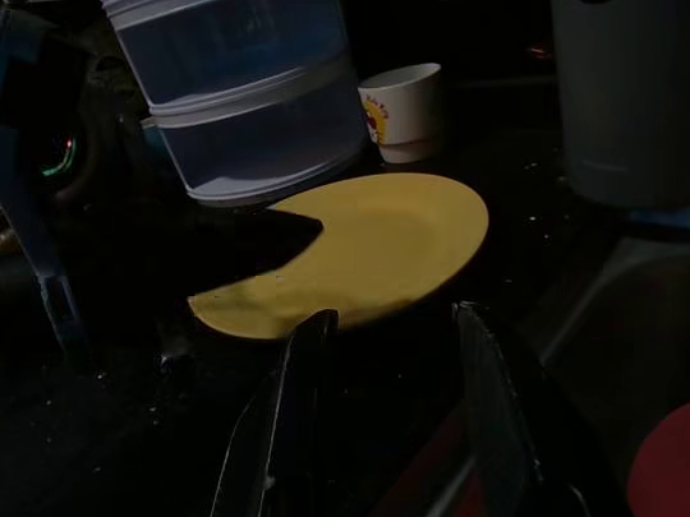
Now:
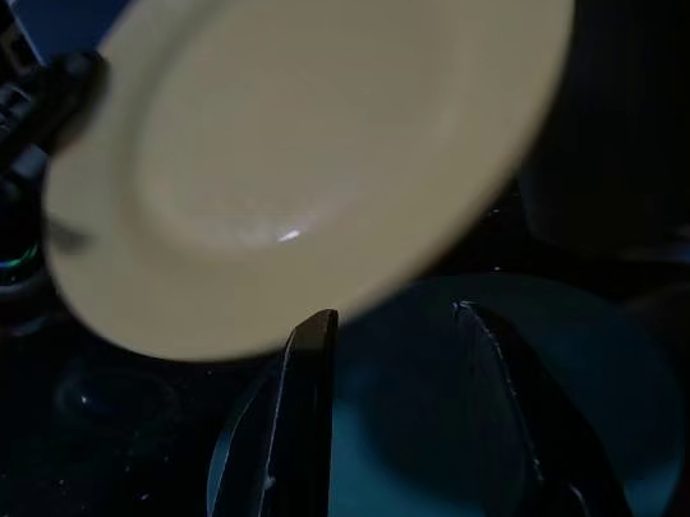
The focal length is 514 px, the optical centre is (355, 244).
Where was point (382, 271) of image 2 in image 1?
moved
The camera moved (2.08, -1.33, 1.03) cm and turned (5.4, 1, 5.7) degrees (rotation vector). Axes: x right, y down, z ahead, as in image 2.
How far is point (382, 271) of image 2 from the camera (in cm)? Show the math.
Same point in image 1: it moved, so can't triangulate
Estimated depth ≈ 14.7 cm
